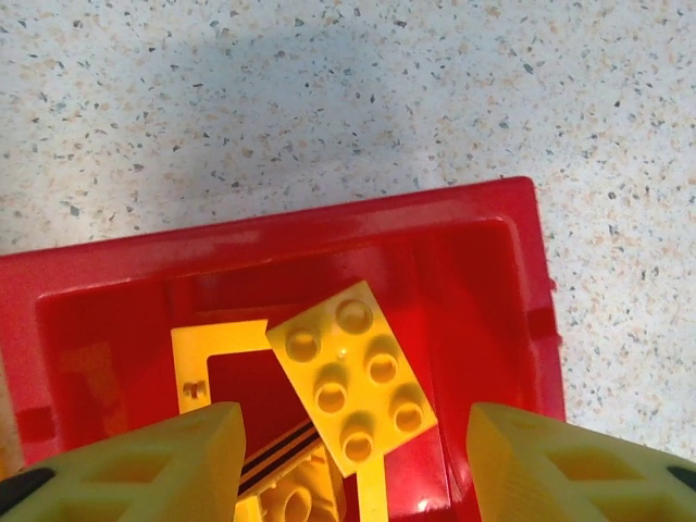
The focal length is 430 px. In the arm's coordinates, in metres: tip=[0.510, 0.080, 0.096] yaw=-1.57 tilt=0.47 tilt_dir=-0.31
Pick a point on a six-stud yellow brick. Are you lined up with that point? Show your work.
Six-stud yellow brick: pixel (353, 375)
Where the gripper would land: (341, 389)
Error right in the picture ≈ 0.004 m
Error up in the picture ≈ 0.004 m
Picture right, in the arm's axes = (cos(yaw), sin(yaw)) = (cos(-1.57), sin(-1.57)) = (0.001, -1.000)
Picture up, in the arm's axes = (-sin(yaw), cos(yaw)) = (1.000, 0.001)
Move = error right × picture right + error up × picture up = 0.004 × (0.001, -1.000) + 0.004 × (1.000, 0.001) = (0.004, -0.004) m
New position = tip + move = (0.510, 0.080) + (0.004, -0.004) = (0.514, 0.076) m
Length of the move = √(0.004² + (-0.004)²) = 0.006 m
Lined up (within 0.02 m)? 0.006 < 0.02, so yes
